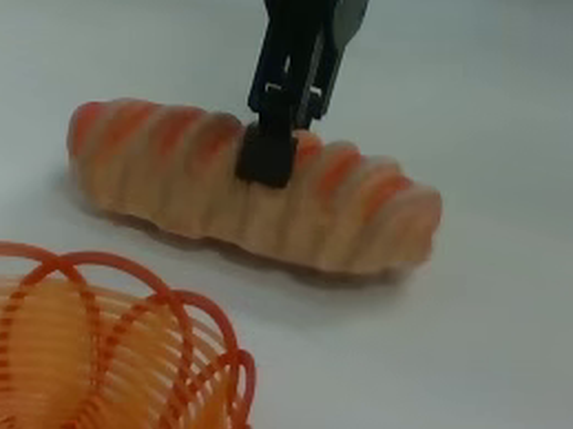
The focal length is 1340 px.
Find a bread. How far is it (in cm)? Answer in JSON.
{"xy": [155, 164], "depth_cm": 48.2}
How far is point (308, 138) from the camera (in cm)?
47.0
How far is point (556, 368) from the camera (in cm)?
43.1
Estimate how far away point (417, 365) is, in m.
0.425
